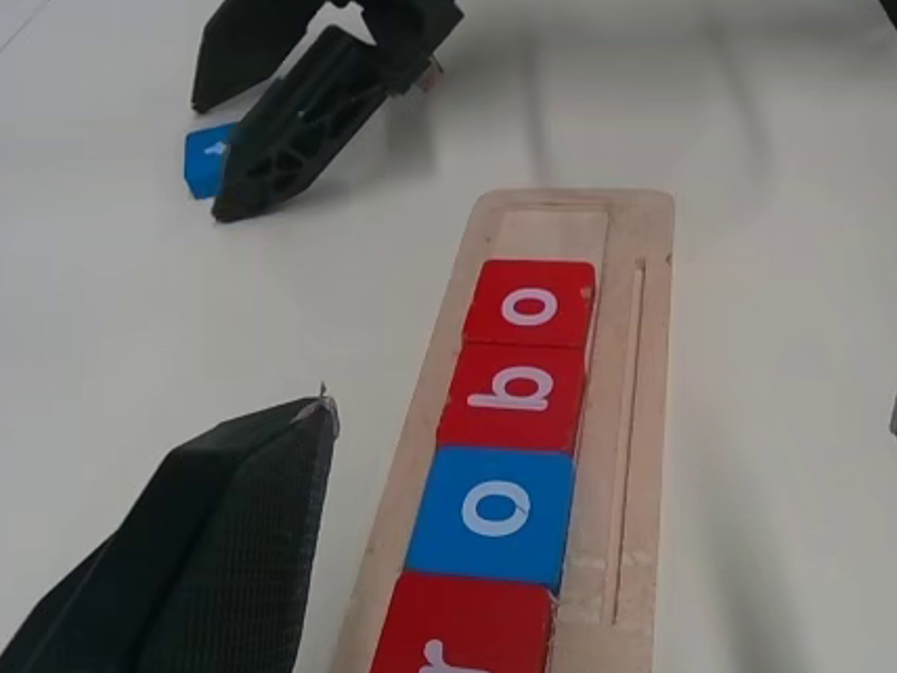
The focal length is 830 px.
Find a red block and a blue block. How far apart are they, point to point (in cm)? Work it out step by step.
Red block: pixel (460, 655), depth ≈ 15.0 cm
Blue block: pixel (493, 518), depth ≈ 16.7 cm
Gap across the image ≈ 2.2 cm
Depth gap = 16.7 − 15.0 = 1.7 cm
Straight-line distance = √(gap across the image² + depth gap²) = √(2.2² + 1.7²) = 2.8 cm
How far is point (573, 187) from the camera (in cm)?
27.1
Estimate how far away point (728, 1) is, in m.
0.351
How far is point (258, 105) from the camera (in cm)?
26.6
